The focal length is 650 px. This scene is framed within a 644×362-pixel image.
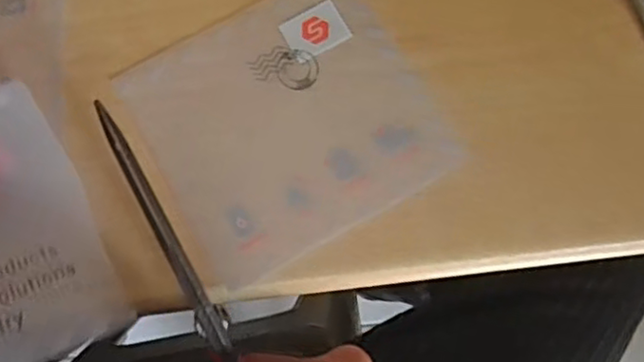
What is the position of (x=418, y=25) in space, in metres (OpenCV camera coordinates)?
(0.043, -0.071, 0.292)

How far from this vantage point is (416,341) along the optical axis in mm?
517

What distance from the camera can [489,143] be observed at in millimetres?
292

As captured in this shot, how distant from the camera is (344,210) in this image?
0.934 feet

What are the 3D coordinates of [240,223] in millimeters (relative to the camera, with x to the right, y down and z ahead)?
(-36, 18, 282)

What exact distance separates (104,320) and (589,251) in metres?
0.207

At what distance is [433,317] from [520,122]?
260mm

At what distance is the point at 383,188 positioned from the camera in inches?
11.24

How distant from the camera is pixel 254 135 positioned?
28.7 cm

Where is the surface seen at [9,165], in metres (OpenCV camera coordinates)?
(-0.121, -0.006, 0.246)

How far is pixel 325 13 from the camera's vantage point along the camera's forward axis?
29.3cm

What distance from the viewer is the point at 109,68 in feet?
0.943

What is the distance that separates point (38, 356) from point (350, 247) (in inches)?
5.17

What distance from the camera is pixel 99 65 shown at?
0.288 metres

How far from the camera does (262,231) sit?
283mm

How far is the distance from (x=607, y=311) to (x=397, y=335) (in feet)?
0.541

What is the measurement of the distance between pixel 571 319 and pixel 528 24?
30.4cm
